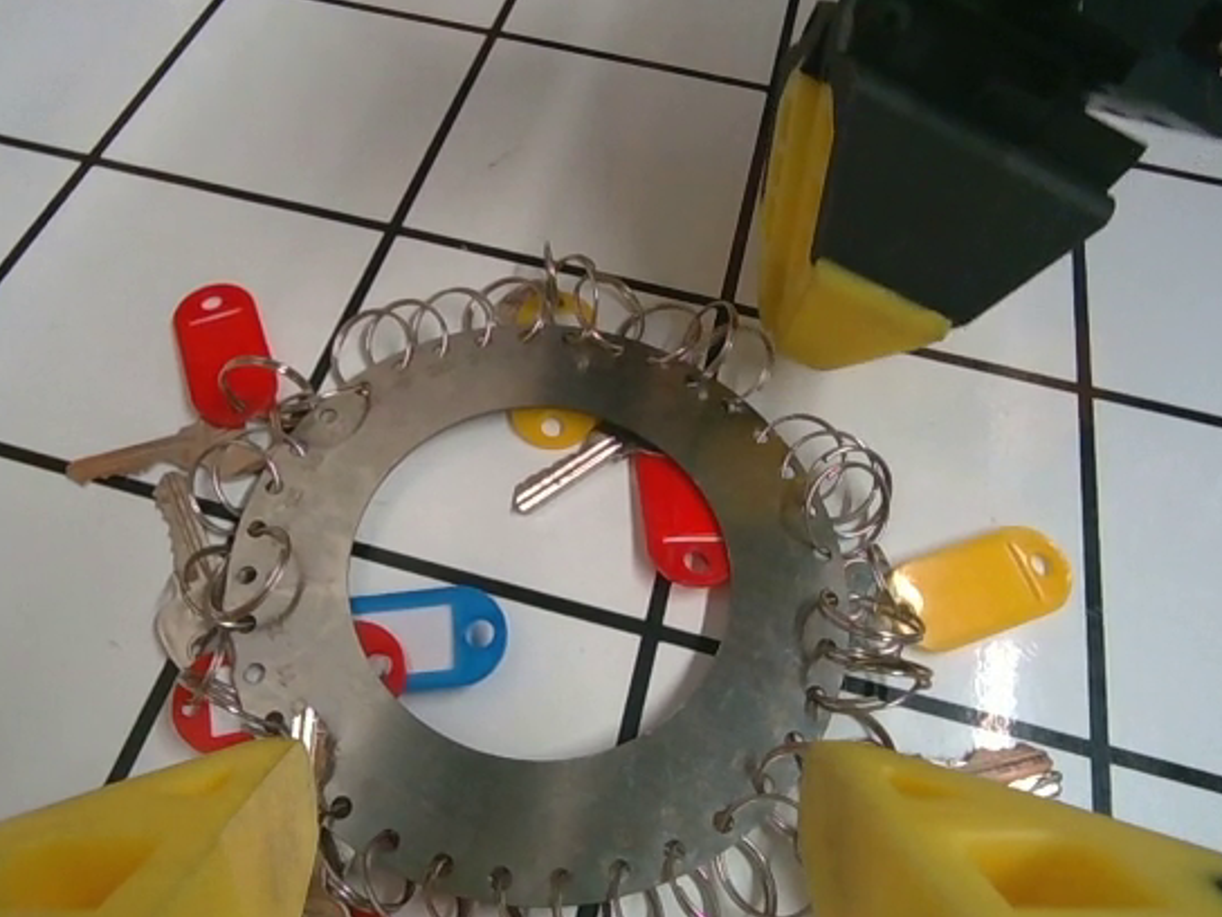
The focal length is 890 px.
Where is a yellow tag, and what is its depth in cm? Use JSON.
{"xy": [1002, 578], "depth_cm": 20.8}
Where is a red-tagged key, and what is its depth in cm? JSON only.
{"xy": [677, 520], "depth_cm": 21.2}
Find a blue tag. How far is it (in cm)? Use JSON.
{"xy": [477, 621], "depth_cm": 19.9}
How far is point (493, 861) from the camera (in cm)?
17.1
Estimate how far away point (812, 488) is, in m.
0.213
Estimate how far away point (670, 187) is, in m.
0.276
